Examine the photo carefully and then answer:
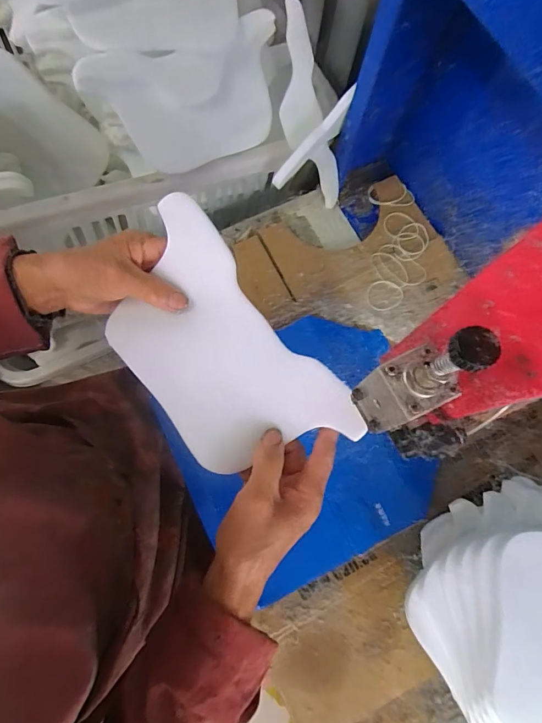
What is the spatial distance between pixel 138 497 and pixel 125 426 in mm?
103

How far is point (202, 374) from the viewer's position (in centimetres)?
34.7

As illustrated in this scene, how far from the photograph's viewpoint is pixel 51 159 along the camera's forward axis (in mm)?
585

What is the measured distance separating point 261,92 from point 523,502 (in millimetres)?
588

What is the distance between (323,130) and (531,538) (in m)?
0.530

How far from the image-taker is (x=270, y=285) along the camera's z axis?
59.0cm

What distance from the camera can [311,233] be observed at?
0.620 metres

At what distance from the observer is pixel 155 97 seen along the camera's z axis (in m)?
0.467

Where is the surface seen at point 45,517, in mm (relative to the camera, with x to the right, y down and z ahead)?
(-192, 132, 326)

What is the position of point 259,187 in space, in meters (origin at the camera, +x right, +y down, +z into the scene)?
(-0.023, -0.282, 0.656)

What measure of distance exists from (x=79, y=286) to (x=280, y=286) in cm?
31.3

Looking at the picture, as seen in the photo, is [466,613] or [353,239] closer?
[466,613]

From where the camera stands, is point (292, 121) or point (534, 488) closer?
point (534, 488)

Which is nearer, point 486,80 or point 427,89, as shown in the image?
point 486,80

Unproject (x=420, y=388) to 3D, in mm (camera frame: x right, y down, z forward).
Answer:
(78, 15, 219)

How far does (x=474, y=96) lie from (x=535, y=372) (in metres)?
0.456

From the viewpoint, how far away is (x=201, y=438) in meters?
0.338

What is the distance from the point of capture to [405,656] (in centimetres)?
47.0

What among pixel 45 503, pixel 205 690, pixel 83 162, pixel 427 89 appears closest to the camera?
pixel 205 690

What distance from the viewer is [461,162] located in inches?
21.34

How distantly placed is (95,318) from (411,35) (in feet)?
2.297

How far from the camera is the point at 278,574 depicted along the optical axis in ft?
1.584

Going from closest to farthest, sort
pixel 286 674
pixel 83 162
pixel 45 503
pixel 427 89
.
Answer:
pixel 45 503
pixel 286 674
pixel 427 89
pixel 83 162
